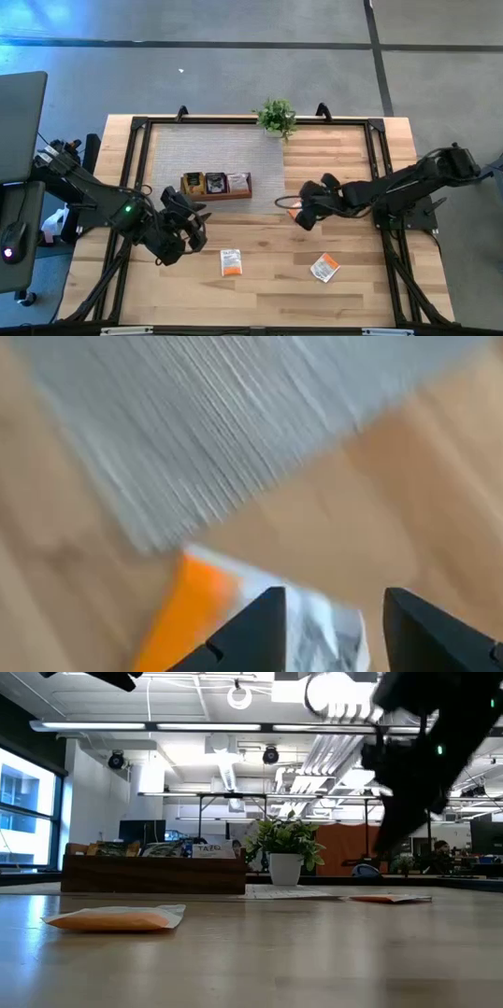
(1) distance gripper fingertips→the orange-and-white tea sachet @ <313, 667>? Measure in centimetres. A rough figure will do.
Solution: 7 centimeters
